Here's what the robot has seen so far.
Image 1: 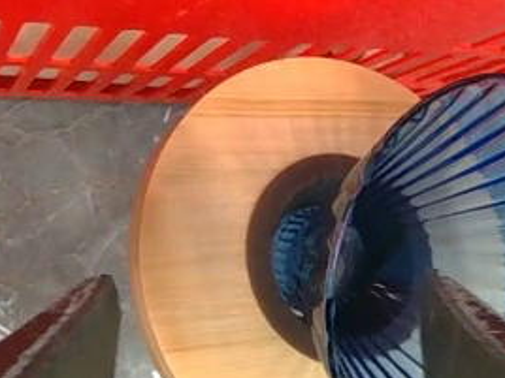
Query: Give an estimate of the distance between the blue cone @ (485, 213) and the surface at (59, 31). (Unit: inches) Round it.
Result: ~5 in
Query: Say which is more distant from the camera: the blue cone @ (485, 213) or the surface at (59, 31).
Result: The surface at (59, 31) is the farther one.
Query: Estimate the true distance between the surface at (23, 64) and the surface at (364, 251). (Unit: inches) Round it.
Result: Around 6 in.
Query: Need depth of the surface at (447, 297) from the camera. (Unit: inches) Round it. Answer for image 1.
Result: I'd say 5 in.
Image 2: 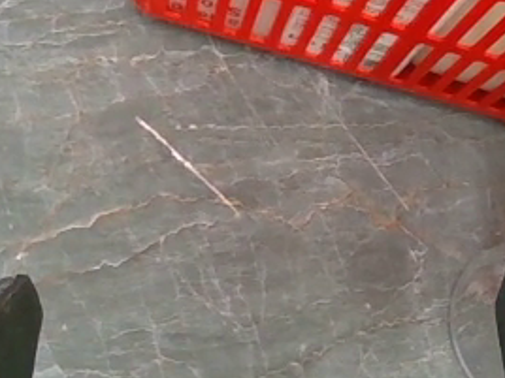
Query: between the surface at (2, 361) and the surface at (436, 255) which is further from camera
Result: That would be the surface at (436, 255).
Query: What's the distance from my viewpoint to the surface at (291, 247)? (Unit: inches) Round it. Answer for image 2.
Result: About 15 in from the camera.
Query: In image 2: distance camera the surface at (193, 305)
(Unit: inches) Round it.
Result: The depth is 15 in.
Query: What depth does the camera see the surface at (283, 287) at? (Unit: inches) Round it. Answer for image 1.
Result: Around 9 in.
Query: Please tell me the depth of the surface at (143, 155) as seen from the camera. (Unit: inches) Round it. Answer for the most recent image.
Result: The surface at (143, 155) sits about 15 in away.
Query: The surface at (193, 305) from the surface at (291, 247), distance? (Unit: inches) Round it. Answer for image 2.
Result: The distance is about 2 in.
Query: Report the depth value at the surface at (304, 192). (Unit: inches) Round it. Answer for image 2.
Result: About 16 in.
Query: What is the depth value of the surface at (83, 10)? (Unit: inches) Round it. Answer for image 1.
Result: About 9 in.
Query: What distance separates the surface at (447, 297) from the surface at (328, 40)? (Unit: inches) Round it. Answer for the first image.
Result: About 6 in, straight-line.
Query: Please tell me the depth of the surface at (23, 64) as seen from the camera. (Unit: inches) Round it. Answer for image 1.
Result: Estimated at 11 in.
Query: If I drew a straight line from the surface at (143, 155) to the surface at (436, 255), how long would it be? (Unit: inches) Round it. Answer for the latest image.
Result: The distance is about 6 in.
